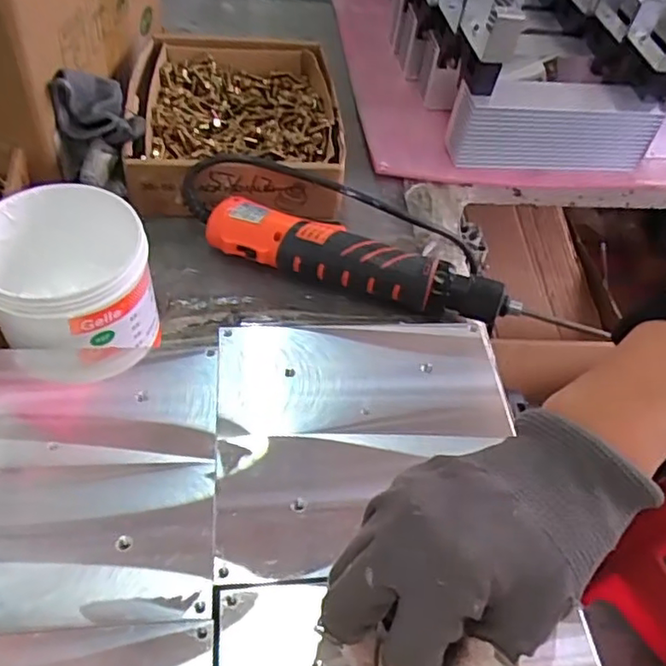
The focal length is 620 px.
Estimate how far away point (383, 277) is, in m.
0.444
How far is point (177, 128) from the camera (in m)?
0.549
